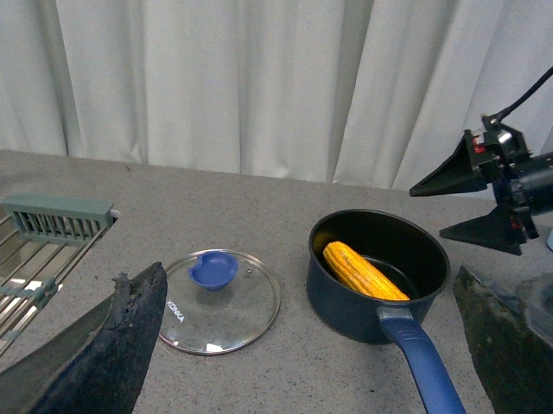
Query: i need the depth for the spot at column 162, row 79
Answer in a sentence.
Result: I'd estimate 25.5 inches.
Query: Can you tell me whether the spot at column 91, row 242 or the spot at column 474, row 306 is closer to the camera? Answer in a sentence.
Result: The spot at column 474, row 306 is in front.
Query: Does the spot at column 253, row 137 or the spot at column 149, row 221 sit farther from the camera? Answer in a sentence.
Result: The spot at column 253, row 137 is the more distant one.
Query: What is the distance between the camera and the spot at column 423, row 32? Answer in a sentence.
Result: Its depth is about 22.3 inches.
